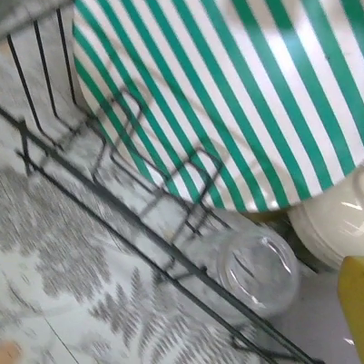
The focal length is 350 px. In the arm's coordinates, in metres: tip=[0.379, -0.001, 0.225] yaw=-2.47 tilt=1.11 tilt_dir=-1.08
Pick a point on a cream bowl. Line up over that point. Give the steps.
Cream bowl: at (349, 219)
Where the gripper would land: (59, 354)
Gap right in the image ≈ 0.232 m
Gap up in the image ≈ 0.104 m
Image right, in the arm's axes = (cos(yaw), sin(yaw)) = (cos(-2.47), sin(-2.47)) = (-0.783, -0.622)
Image up, in the arm's axes = (-sin(yaw), cos(yaw)) = (0.622, -0.783)
Move = gap right × image right + gap up × image up = 0.232 × (-0.783, -0.622) + 0.104 × (0.622, -0.783) = (-0.117, -0.226) m
New position = tip + move = (0.379, -0.001) + (-0.117, -0.226) = (0.262, -0.227) m
Length of the move = √((-0.117)² + (-0.226)²) = 0.254 m
Lined up before the move (within 0.02 m)? 0.254 ≥ 0.02, so no
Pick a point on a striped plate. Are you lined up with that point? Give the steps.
Striped plate: at (249, 55)
Where the gripper would land: (59, 354)
Gap right in the image ≈ 0.088 m
Gap up in the image ≈ 0.173 m
Image right, in the arm's axes = (cos(yaw), sin(yaw)) = (cos(-2.47), sin(-2.47)) = (-0.783, -0.622)
Image up, in the arm's axes = (-sin(yaw), cos(yaw)) = (0.622, -0.783)
Move = gap right × image right + gap up × image up = 0.088 × (-0.783, -0.622) + 0.173 × (0.622, -0.783) = (0.039, -0.190) m
New position = tip + move = (0.379, -0.001) + (0.039, -0.190) = (0.418, -0.191) m
Length of the move = √(0.039² + (-0.190)²) = 0.194 m
Lined up (within 0.02 m)? 0.194 ≥ 0.02, so no
